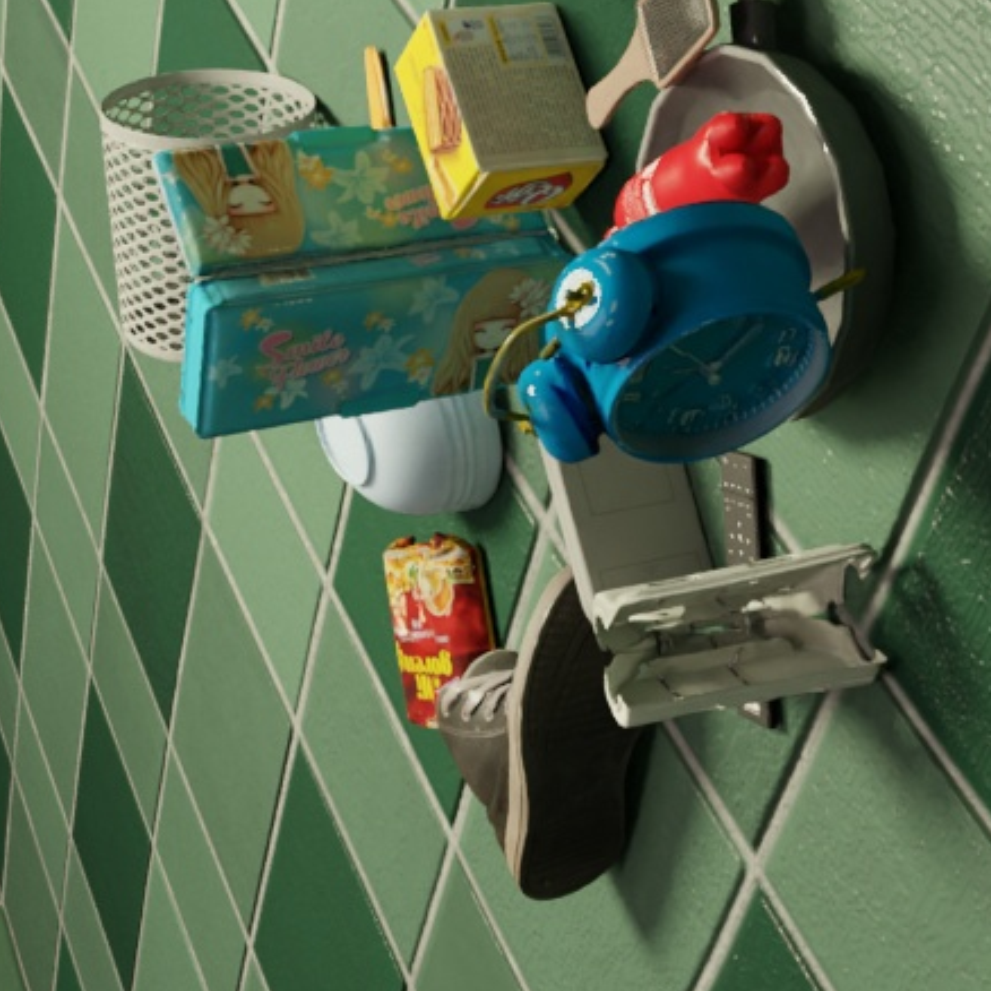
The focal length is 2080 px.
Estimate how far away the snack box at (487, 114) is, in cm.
116.2
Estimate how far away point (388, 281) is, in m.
1.133
